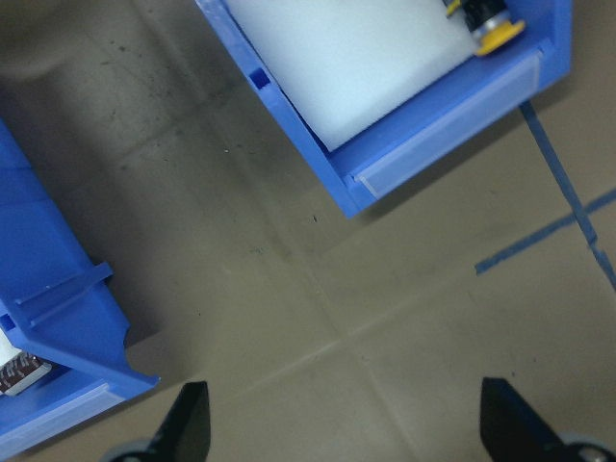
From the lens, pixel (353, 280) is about 41cm away.
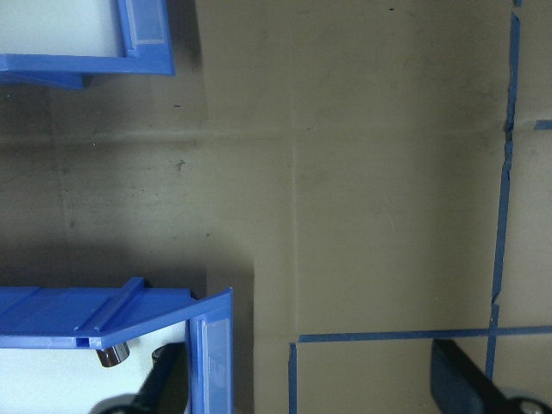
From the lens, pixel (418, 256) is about 46cm away.
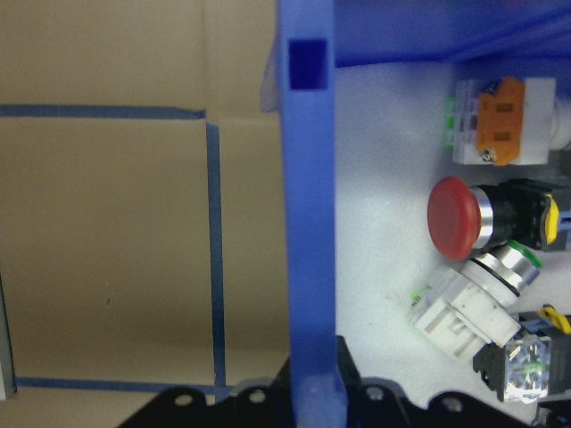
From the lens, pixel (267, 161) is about 33cm away.
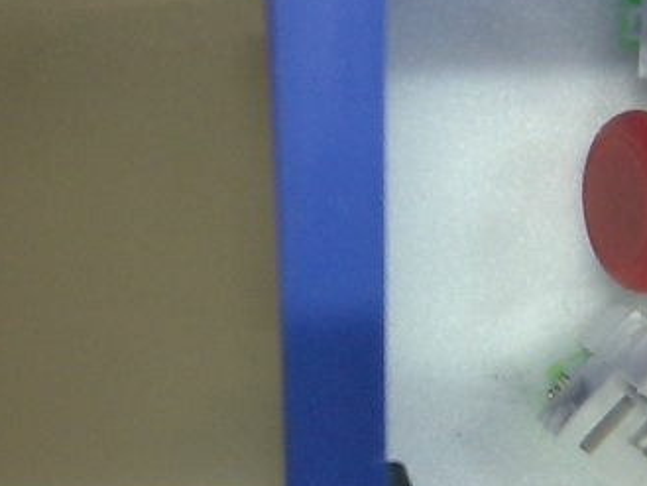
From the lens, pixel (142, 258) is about 31cm away.
